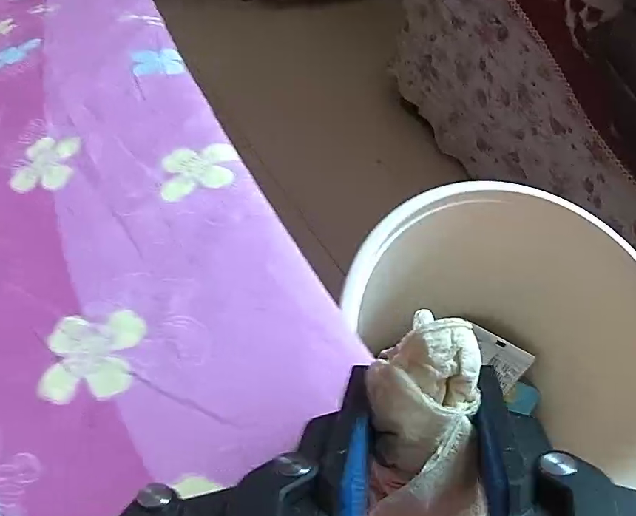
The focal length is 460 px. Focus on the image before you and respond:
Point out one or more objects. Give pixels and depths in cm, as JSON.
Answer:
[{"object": "couch", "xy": [568, 111], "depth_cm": 52.7}, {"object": "crumpled cream wad", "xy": [431, 406], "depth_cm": 9.4}]

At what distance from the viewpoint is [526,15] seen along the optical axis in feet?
1.673

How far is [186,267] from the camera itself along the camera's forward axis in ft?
0.547

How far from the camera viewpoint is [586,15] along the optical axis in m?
0.448

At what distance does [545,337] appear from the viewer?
0.404m

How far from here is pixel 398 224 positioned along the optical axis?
292 millimetres

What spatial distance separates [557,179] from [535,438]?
62.5 centimetres

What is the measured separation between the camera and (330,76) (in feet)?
3.314

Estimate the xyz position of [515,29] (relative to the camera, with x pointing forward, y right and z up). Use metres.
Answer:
(0.559, 0.273, 0.341)

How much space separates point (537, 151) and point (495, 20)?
21.8cm

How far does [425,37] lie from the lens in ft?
2.530

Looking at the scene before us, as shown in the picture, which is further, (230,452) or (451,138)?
(451,138)

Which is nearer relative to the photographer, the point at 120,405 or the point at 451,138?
the point at 120,405

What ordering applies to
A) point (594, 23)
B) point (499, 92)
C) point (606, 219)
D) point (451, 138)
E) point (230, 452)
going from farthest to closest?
point (451, 138) > point (499, 92) > point (606, 219) > point (594, 23) > point (230, 452)

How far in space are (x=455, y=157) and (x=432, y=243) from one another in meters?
0.569

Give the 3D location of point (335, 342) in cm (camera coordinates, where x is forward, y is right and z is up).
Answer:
(15.6, 0.6, -2.9)

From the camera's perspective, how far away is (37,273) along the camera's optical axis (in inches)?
6.24

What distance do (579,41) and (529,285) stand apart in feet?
1.129
